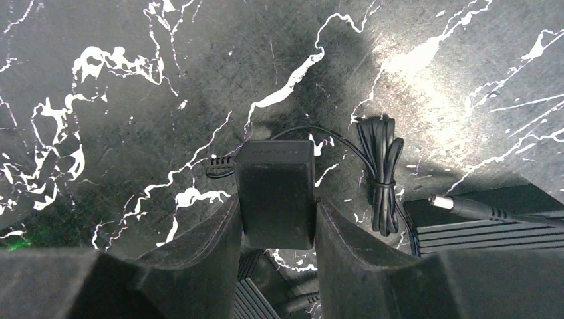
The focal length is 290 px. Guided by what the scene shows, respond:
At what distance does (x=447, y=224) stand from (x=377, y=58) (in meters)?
0.091

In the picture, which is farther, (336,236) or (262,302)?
(262,302)

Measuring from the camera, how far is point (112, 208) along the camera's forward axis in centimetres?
21.6

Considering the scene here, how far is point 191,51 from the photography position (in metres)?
0.167

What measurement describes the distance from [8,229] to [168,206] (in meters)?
0.163

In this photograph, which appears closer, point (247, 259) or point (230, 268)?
point (230, 268)

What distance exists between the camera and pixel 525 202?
0.140 metres

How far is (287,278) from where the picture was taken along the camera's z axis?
203mm

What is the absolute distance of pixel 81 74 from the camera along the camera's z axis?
0.186 metres

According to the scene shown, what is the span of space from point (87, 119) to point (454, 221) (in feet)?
0.765

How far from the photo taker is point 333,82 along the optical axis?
15.7 cm

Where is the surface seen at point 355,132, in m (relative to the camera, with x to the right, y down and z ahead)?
(0.041, -0.017, 0.163)

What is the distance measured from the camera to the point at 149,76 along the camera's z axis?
0.177m

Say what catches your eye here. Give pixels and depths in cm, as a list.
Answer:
- barrel plug [459,205]: 13.0 cm
- ribbed switch [493,229]: 13.7 cm
- black adapter block [274,174]: 12.2 cm

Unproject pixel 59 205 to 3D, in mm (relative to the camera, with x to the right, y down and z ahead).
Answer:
(-177, 34, 226)

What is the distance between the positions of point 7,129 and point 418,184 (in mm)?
289

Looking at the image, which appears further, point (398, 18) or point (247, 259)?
point (247, 259)

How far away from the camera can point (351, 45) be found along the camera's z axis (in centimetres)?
15.0
